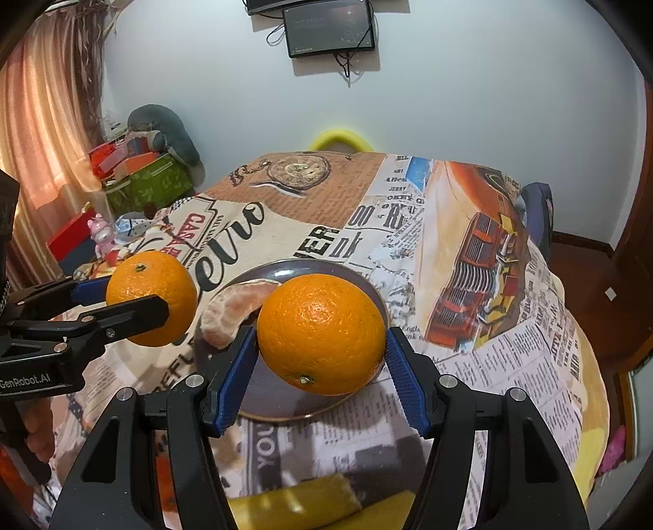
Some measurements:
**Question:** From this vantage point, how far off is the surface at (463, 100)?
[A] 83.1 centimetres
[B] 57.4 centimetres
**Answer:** A

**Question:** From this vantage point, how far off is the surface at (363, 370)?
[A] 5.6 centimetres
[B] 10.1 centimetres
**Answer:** B

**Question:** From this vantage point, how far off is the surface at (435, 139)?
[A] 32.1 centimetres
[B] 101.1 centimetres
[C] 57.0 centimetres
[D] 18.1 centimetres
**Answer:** B

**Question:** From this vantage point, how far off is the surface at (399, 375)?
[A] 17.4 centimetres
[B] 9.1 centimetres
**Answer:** B

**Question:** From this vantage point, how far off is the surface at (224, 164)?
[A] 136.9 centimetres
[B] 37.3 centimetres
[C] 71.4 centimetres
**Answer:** A

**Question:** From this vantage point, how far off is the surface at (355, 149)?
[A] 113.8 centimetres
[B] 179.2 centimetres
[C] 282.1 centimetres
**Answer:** A

